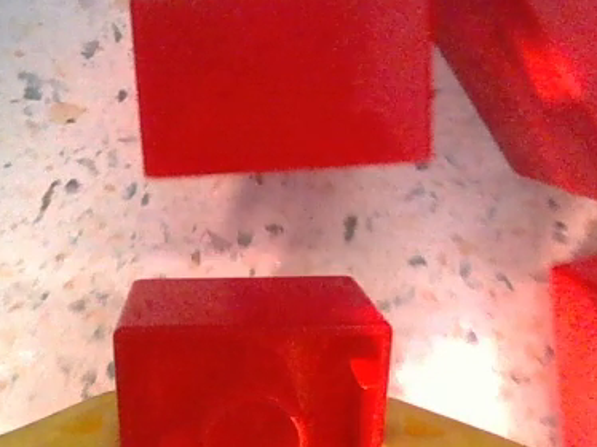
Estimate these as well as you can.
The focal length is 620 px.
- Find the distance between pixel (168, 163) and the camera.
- 6.5 cm
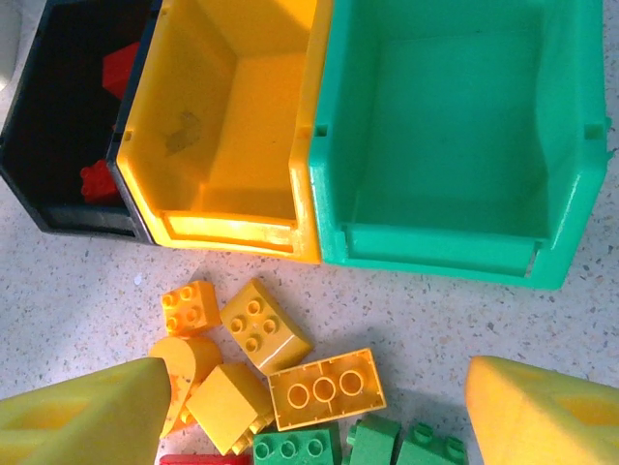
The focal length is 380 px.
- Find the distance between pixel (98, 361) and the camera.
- 29.3 cm
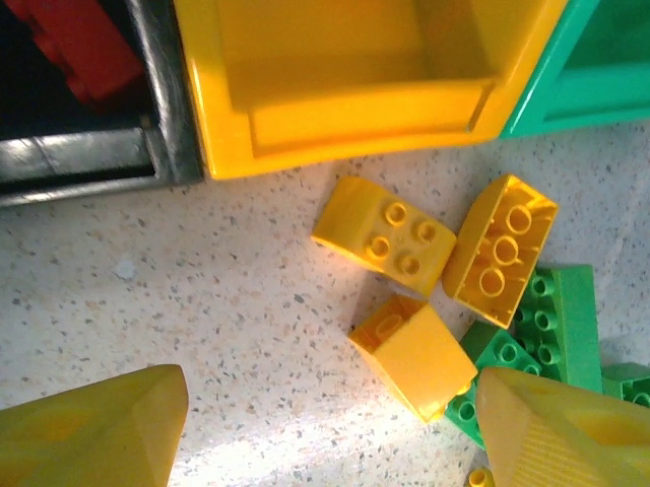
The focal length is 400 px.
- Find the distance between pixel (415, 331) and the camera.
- 15.7 cm
